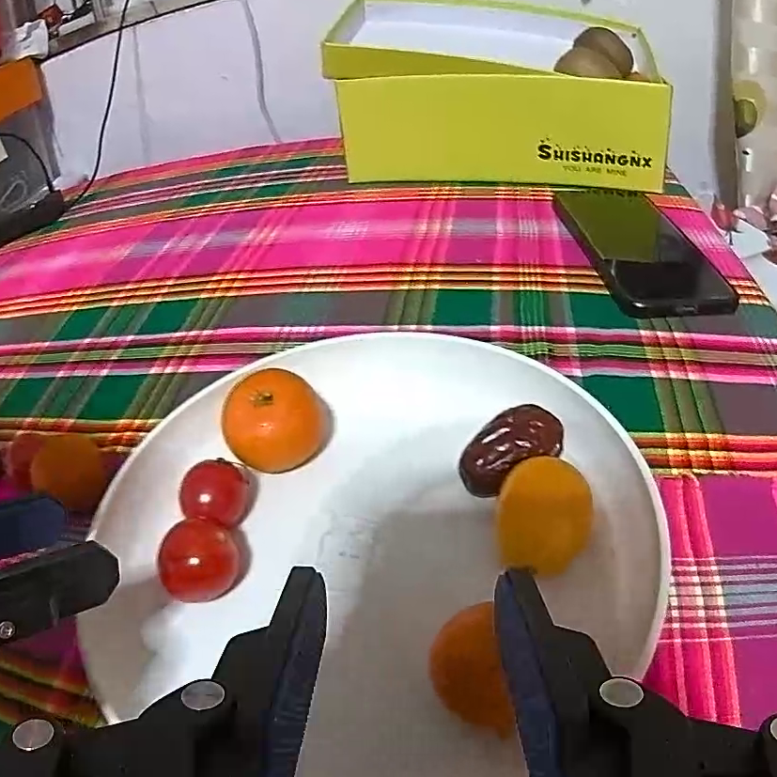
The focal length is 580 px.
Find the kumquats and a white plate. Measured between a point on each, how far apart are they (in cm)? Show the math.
Kumquats: pixel (545, 513), depth ≈ 16.9 cm
White plate: pixel (635, 504), depth ≈ 17.5 cm
Gap across the image ≈ 3.2 cm
Depth gap = 17.5 - 16.9 = 0.6 cm
Straight-line distance = √(gap across the image² + depth gap²) = √(3.2² + 0.6²) = 3.3 cm
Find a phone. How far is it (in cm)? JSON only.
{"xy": [644, 254], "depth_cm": 31.8}
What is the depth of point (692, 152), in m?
0.603
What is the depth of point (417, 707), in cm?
15.6
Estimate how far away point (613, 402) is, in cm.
24.3
